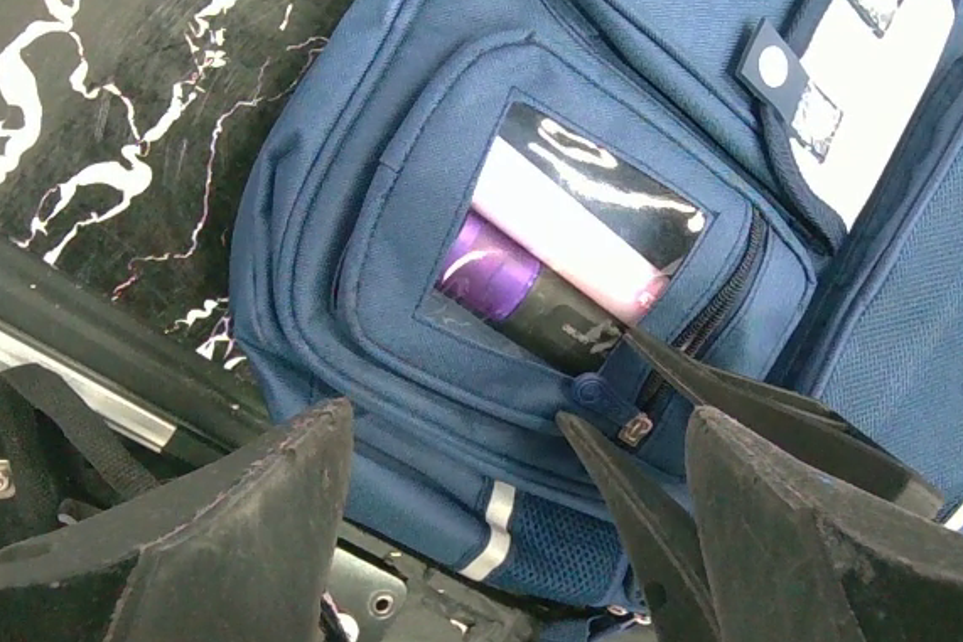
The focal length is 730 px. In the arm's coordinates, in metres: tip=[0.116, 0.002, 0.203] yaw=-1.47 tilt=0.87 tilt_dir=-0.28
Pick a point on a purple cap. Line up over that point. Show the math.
Purple cap: at (493, 270)
Going straight down, the gripper lands at: (394, 363)
Gap right in the picture ≈ 0.033 m
Gap up in the picture ≈ 0.031 m
Picture right, in the arm's axes = (cos(yaw), sin(yaw)) = (cos(-1.47), sin(-1.47)) = (0.101, -0.995)
Picture up, in the arm's axes = (-sin(yaw), cos(yaw)) = (0.995, 0.101)
Move = gap right × picture right + gap up × picture up = 0.033 × (0.101, -0.995) + 0.031 × (0.995, 0.101) = (0.034, -0.030) m
New position = tip + move = (0.116, 0.002) + (0.034, -0.030) = (0.150, -0.028) m
Distance to move = √(0.034² + (-0.030)²) = 0.045 m
Lined up to begin with (within 0.02 m)? 0.045 ≥ 0.02, so no
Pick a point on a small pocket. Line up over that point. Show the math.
Small pocket: at (914, 344)
Going straight down, the gripper lands at: (394, 363)
Gap right in the picture ≈ 0.206 m
Gap up in the picture ≈ 0.002 m
Picture right, in the arm's axes = (cos(yaw), sin(yaw)) = (cos(-1.47), sin(-1.47)) = (0.101, -0.995)
Picture up, in the arm's axes = (-sin(yaw), cos(yaw)) = (0.995, 0.101)
Move = gap right × picture right + gap up × picture up = 0.206 × (0.101, -0.995) + 0.002 × (0.995, 0.101) = (0.023, -0.205) m
New position = tip + move = (0.116, 0.002) + (0.023, -0.205) = (0.139, -0.203) m
Distance to move = √(0.023² + (-0.205)²) = 0.206 m
Lined up to begin with (within 0.02 m)? 0.206 ≥ 0.02, so no
